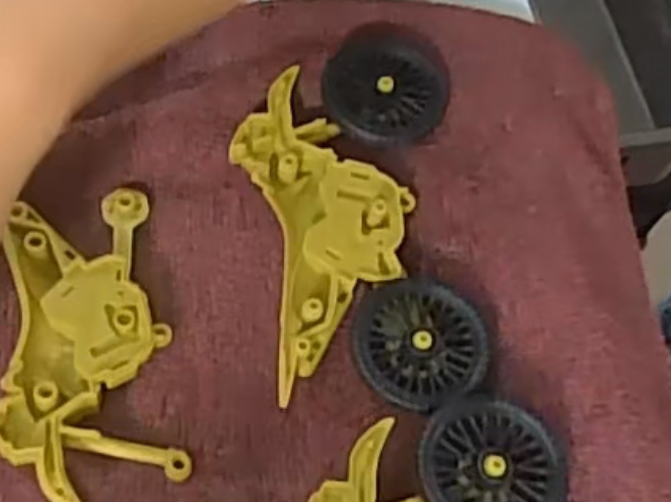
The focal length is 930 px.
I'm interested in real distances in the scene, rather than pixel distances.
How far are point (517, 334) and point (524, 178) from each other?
0.053 meters

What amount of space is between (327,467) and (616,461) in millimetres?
76

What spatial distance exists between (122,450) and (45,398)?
2.6 centimetres

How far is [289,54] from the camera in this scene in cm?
31.0

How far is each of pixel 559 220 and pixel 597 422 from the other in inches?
2.53

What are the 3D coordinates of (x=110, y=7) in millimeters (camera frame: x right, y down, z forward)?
(-49, -53, 199)

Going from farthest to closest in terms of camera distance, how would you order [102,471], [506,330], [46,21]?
1. [506,330]
2. [102,471]
3. [46,21]

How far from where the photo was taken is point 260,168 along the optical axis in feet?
0.917

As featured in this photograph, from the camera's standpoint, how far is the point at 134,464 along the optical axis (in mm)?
245

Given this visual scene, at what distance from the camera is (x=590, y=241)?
297 millimetres

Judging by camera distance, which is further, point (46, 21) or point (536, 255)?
point (536, 255)

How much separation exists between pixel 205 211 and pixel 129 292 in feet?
0.128

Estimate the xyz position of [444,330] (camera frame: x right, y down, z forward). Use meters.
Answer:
(0.029, 0.022, 0.266)

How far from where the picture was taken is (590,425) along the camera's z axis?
26.2 centimetres

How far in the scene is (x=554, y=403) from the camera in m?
0.263

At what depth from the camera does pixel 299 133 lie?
0.288 metres

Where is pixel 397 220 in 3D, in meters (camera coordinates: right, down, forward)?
(0.017, -0.009, 0.278)

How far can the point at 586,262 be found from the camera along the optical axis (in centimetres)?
29.2

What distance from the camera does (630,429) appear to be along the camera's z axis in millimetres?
265

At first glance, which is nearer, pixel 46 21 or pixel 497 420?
pixel 46 21

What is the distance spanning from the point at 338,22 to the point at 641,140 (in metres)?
0.534

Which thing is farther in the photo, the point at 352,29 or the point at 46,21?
the point at 352,29

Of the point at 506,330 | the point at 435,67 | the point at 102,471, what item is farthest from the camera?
the point at 435,67
